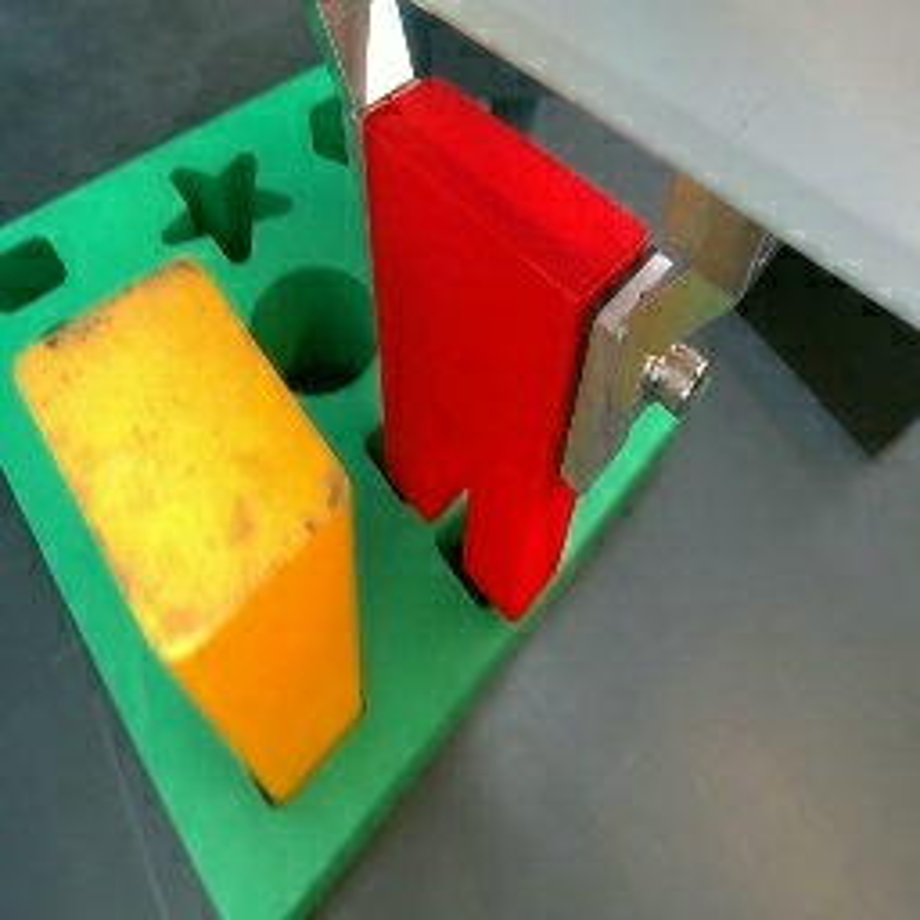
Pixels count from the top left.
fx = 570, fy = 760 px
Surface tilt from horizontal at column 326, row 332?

About 89°

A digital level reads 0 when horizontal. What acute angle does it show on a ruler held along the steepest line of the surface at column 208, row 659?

About 90°

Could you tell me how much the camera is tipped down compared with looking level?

About 57°

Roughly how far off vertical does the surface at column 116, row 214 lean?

About 89°

